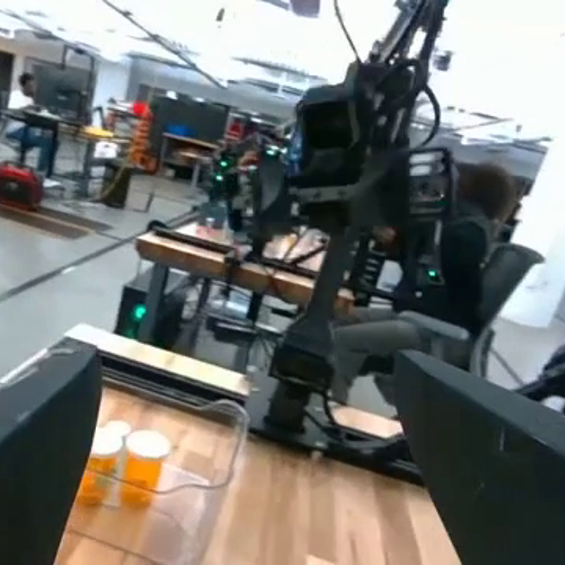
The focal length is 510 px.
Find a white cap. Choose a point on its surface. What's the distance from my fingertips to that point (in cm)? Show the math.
Where the fingertips would meet: pixel (259, 375), depth: about 11.0 cm
White cap: pixel (148, 444), depth: about 54.8 cm
Forward = object depth - fingertip depth = 54.8 - 11.0 = 43.8 cm
Right of the fingertips: about -7.9 cm
Down from the fingertips: about 15.2 cm
Distance = sqrt(forward^2 + right^2 + down^2) = sqrt(43.8^2 + (-7.9)^2 + 15.2^2) = 47.0 cm
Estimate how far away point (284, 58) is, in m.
4.748
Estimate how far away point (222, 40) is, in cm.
479.2
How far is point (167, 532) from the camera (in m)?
0.528
